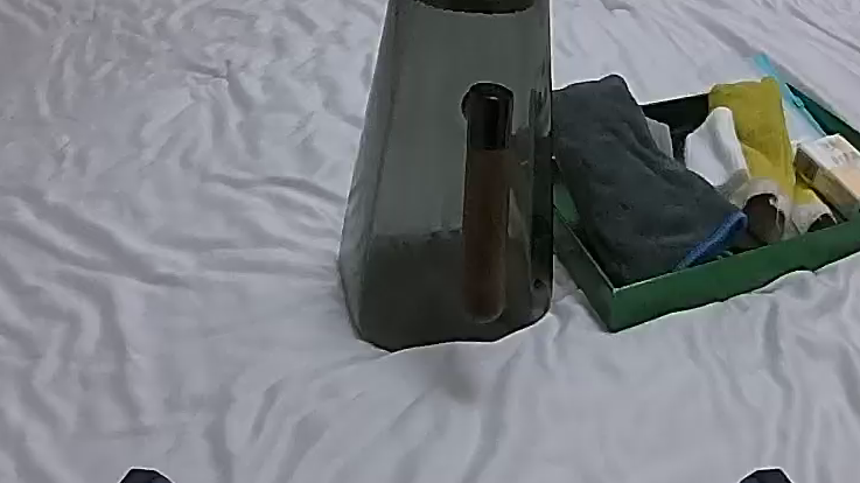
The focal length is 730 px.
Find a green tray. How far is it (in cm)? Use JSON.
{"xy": [767, 267], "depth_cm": 45.1}
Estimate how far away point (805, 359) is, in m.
0.398
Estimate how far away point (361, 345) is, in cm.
44.1
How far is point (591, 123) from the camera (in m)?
0.484
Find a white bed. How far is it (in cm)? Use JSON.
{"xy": [211, 219], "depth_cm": 55.6}
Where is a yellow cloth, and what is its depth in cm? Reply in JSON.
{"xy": [766, 120], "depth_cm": 54.2}
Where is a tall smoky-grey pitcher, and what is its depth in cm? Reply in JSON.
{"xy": [451, 149], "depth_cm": 37.3}
